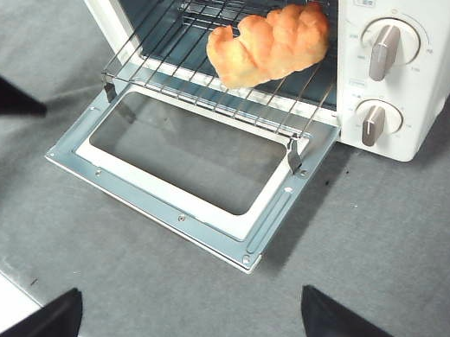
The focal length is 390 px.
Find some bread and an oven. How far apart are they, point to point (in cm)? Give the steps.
Bread: at (270, 44), depth ≈ 33.6 cm
Oven: at (392, 78), depth ≈ 28.0 cm
Difference in the image plane ≈ 8.9 cm
Depth difference = 33.6 − 28.0 = 5.6 cm
Straight-line distance = √(difference in the image plane² + depth difference²) = √(8.9² + 5.6²) = 10.5 cm
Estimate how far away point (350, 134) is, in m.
0.361
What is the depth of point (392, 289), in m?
0.326
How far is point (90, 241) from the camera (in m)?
0.440
